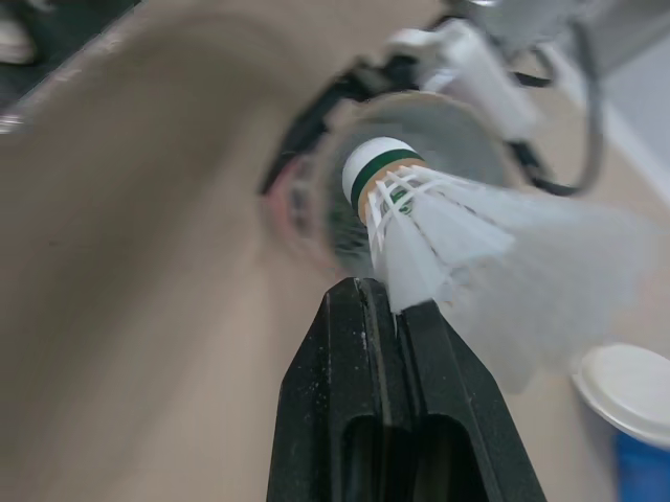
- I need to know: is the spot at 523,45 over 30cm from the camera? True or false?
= False
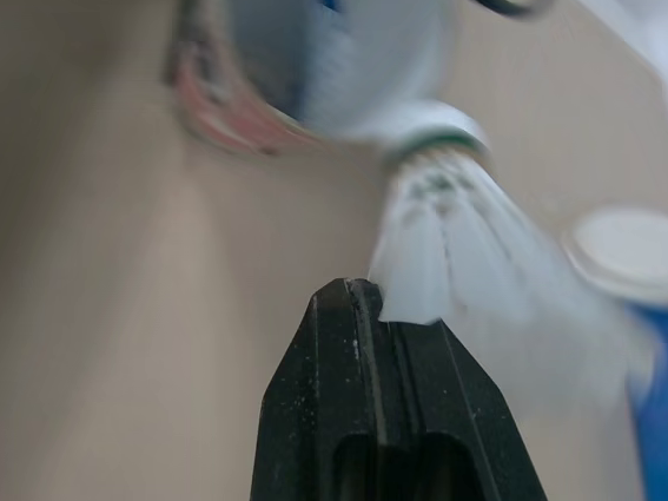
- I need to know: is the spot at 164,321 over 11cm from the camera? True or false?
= True
